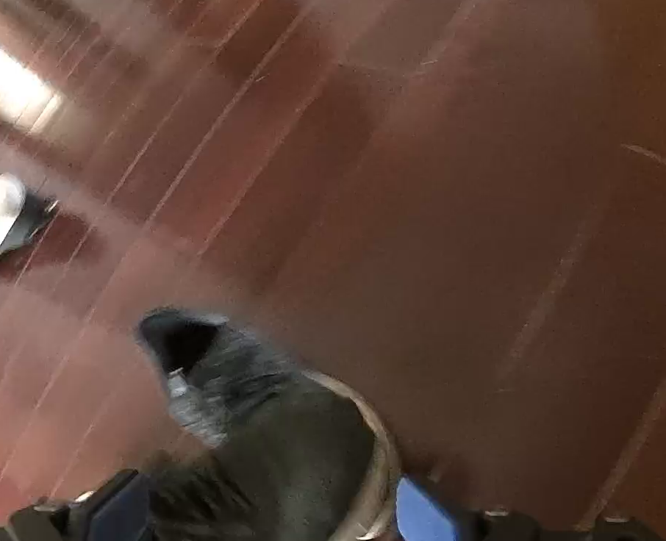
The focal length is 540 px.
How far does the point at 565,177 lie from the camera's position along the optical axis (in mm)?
446

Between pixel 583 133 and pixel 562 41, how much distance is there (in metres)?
0.13

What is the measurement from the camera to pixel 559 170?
17.76 inches

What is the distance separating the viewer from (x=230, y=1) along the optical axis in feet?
2.66

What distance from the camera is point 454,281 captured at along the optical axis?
1.492ft

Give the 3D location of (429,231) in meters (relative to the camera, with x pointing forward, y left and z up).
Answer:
(0.485, -0.087, 0.036)

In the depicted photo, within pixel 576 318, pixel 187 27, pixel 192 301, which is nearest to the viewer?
pixel 576 318

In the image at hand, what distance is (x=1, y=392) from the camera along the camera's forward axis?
26.55 inches

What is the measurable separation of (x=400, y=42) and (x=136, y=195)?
397mm

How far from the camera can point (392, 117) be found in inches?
21.96

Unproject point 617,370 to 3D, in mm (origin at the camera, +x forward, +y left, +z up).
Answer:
(365, -217, -67)

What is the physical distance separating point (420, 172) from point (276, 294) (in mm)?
185

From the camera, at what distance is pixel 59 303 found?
0.69m

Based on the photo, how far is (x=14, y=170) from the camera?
941 mm

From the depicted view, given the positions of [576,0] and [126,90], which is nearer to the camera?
[576,0]

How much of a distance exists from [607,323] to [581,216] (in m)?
0.10

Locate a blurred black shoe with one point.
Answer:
[268, 473]

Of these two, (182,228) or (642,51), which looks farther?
(182,228)
